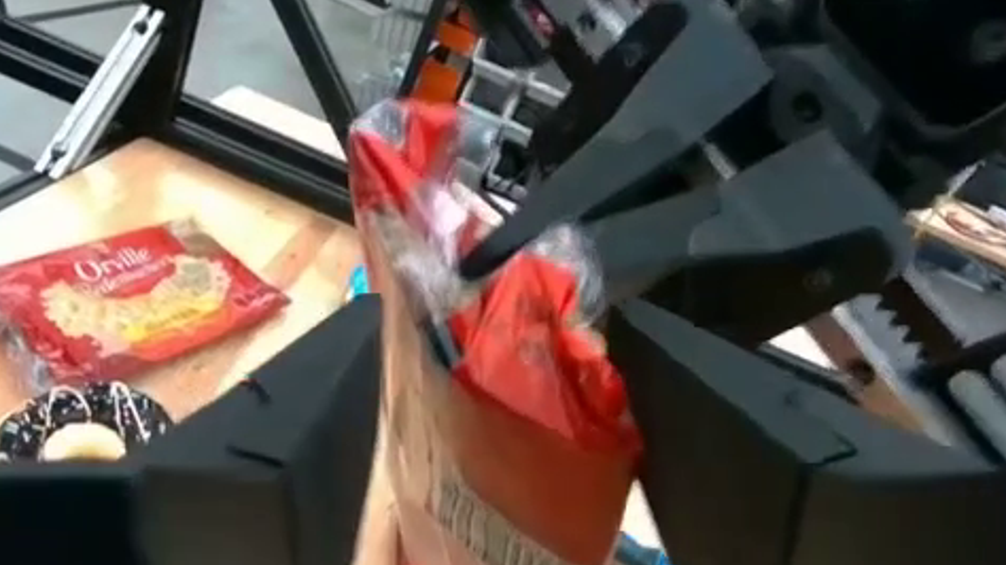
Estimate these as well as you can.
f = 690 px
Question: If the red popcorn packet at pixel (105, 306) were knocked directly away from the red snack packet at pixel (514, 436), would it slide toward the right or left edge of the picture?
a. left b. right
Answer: a

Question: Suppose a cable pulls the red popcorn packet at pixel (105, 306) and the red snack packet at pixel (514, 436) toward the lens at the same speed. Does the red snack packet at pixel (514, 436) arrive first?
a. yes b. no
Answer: a

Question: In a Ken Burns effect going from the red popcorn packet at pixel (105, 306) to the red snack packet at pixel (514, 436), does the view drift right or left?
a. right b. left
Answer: a

